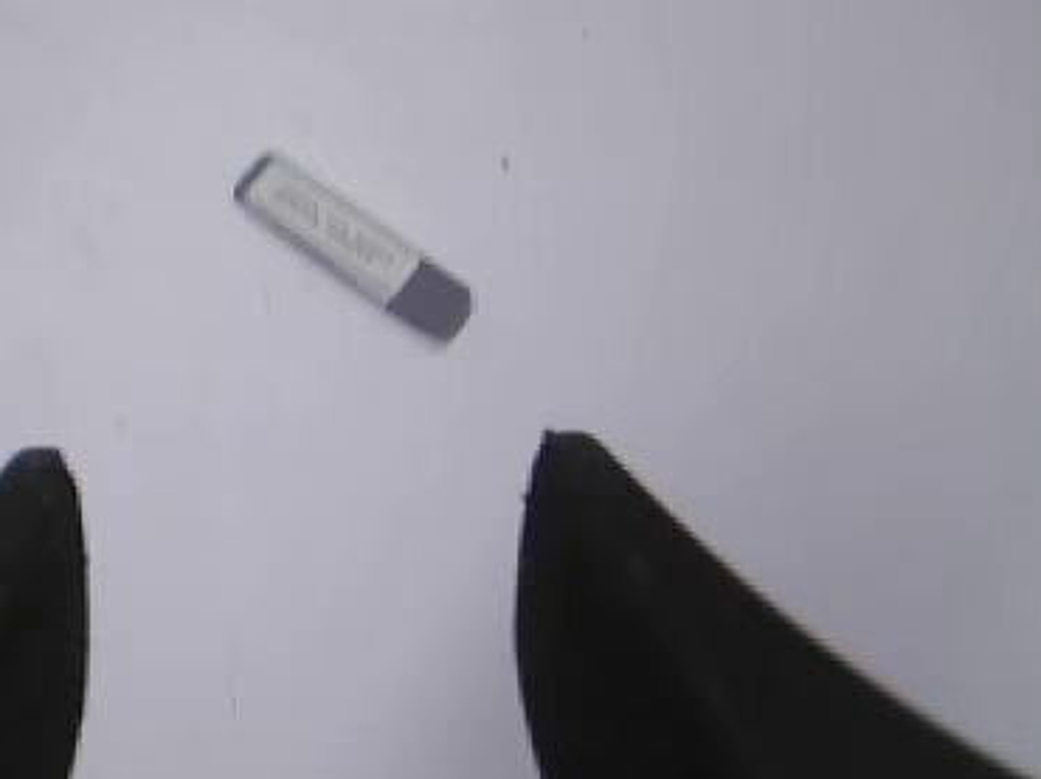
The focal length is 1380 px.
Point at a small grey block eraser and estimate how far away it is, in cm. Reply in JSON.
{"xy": [355, 243], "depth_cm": 33.2}
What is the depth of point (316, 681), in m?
0.321
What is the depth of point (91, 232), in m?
0.342
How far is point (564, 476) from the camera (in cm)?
11.0
